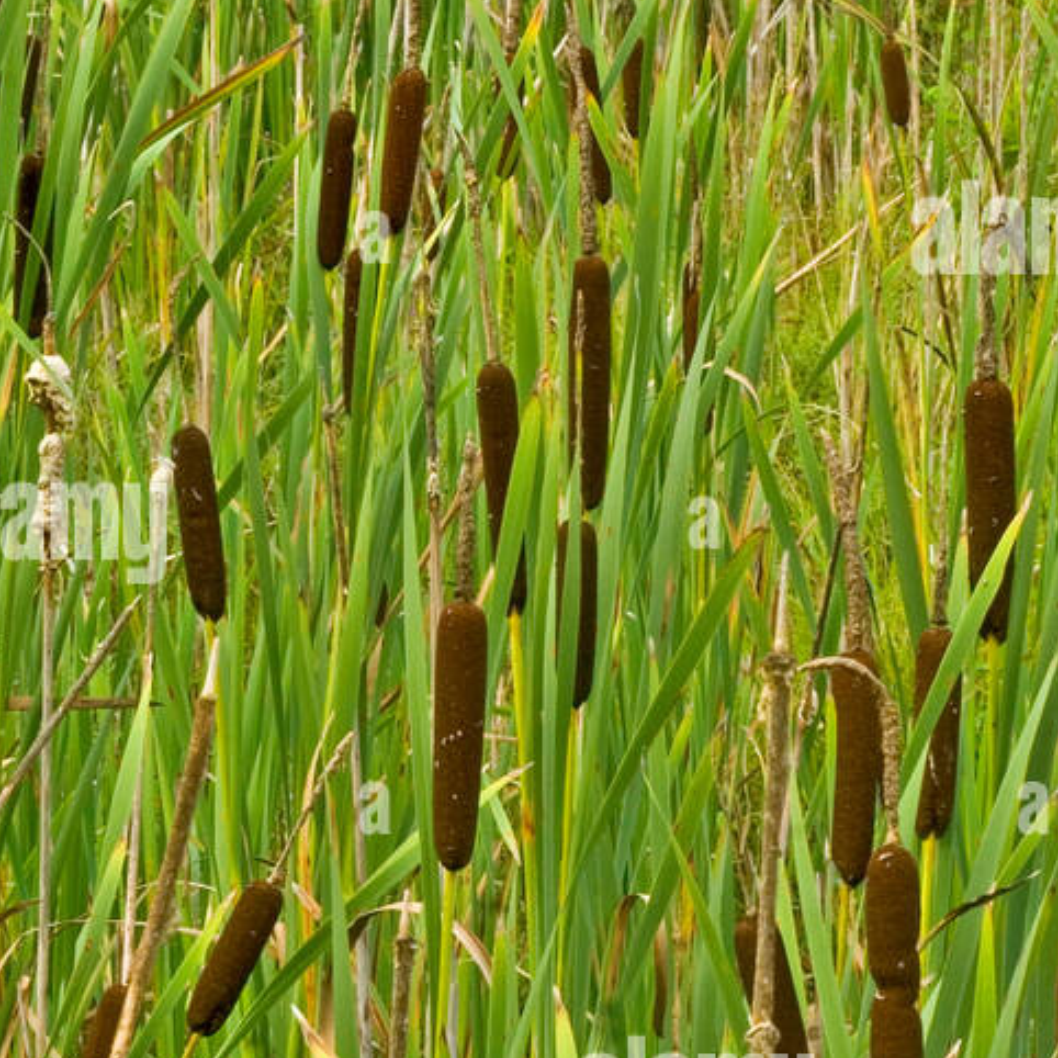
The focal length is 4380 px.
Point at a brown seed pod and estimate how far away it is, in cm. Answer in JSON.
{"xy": [457, 727], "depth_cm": 244.7}
